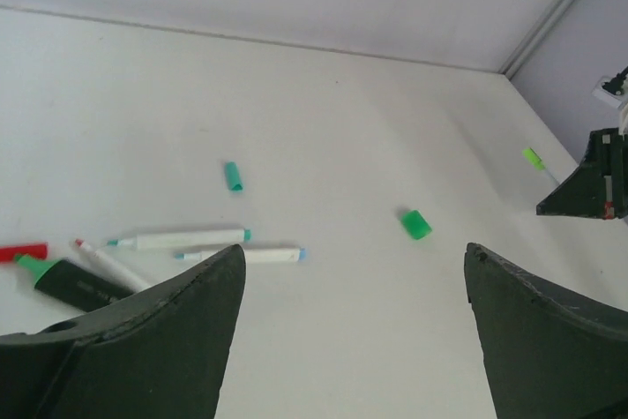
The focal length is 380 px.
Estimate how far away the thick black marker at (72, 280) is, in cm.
25.0
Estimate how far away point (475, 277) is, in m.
0.134
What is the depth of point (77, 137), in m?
0.347
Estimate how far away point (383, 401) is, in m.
0.314
